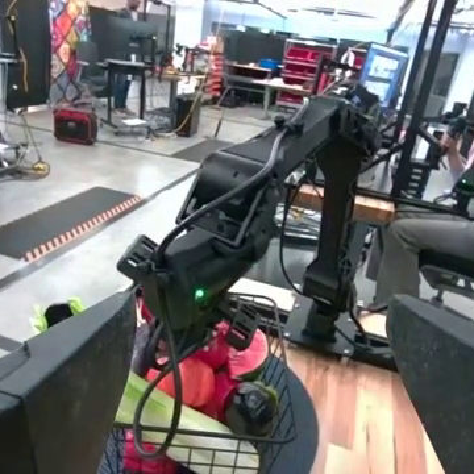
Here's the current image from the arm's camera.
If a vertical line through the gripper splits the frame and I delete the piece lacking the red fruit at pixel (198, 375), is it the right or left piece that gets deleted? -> Right
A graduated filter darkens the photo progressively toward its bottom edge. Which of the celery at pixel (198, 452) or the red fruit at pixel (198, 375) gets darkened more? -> The celery
